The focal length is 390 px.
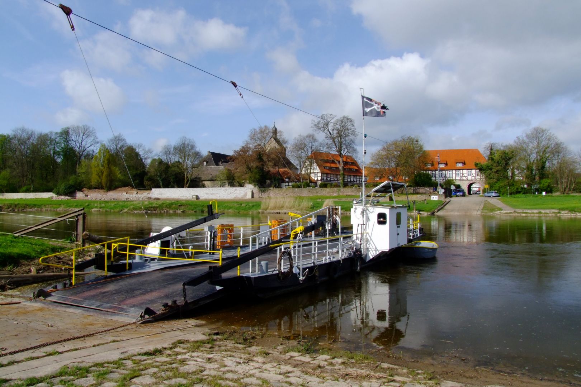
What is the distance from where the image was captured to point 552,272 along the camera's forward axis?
16688mm

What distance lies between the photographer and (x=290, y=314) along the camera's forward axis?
10633 mm

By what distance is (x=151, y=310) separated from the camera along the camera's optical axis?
9.00 metres

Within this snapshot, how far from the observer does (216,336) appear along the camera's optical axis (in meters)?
8.28

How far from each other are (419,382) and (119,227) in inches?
1342

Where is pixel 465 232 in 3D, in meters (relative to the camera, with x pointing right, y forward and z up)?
(14.77, 32.66, -3.25)

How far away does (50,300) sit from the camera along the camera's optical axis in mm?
10234

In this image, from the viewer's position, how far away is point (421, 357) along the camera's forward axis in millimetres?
7891

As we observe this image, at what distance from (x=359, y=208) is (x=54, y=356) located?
12.9 meters

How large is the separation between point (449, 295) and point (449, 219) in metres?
34.0

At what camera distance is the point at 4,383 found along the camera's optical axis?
5.16 metres

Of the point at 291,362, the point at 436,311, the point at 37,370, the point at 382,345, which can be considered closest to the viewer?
the point at 37,370

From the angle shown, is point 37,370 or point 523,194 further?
point 523,194

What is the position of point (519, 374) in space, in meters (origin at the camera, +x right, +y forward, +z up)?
(4.25, 7.21, -3.38)

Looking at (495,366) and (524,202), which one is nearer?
(495,366)

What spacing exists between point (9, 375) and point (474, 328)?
9.74 meters

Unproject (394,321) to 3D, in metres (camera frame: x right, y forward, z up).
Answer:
(2.82, 10.49, -3.46)

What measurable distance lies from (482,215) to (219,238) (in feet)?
139

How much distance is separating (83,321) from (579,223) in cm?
4454

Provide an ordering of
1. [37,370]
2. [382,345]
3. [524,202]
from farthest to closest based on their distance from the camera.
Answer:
[524,202]
[382,345]
[37,370]

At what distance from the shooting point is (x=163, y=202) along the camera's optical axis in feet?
214

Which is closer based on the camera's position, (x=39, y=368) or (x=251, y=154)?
(x=39, y=368)

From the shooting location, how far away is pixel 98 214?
55.3m
